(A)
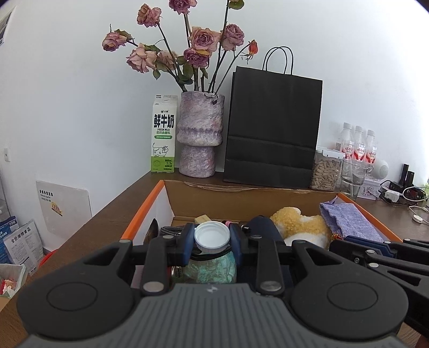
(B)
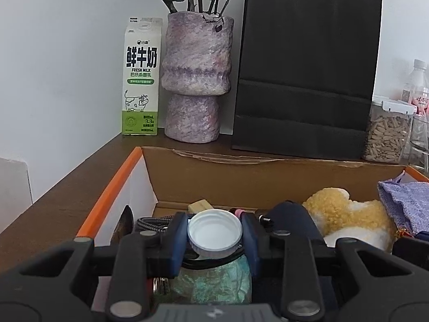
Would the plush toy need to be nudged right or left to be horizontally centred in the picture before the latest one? Left
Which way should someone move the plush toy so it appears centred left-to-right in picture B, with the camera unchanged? Left
